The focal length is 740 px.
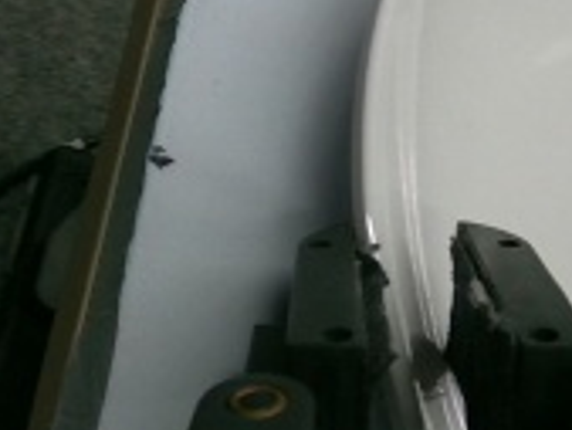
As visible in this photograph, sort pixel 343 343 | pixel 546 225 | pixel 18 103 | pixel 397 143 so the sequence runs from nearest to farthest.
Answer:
pixel 343 343, pixel 397 143, pixel 546 225, pixel 18 103

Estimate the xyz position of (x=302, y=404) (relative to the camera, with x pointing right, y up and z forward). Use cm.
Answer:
(0.2, -1.7, 6.7)

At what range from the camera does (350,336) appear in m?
0.075

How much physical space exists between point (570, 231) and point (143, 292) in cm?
10.1

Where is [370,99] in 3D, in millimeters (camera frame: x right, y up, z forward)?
(11, 15, 98)

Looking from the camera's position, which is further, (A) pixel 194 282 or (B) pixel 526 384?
(A) pixel 194 282

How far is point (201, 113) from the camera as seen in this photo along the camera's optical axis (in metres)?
0.113

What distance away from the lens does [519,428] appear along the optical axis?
0.242ft

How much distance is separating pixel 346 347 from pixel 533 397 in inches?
0.79

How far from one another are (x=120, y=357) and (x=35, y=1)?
790 millimetres

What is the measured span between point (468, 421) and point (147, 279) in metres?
0.046

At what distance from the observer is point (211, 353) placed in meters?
0.091

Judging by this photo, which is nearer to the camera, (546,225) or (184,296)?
(184,296)

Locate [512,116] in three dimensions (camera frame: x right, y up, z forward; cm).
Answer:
(5.0, 2.2, 15.9)

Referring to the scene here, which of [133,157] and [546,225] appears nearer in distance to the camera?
[133,157]

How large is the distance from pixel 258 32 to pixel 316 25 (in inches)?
0.40

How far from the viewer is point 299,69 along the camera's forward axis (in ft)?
0.387

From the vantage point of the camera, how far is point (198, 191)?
109mm

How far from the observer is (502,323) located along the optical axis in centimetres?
7.6

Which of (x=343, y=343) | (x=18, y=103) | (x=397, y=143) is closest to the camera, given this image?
(x=343, y=343)

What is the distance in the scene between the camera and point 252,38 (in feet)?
0.402

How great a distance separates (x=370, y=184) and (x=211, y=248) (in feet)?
0.084

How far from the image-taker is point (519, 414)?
0.241 ft
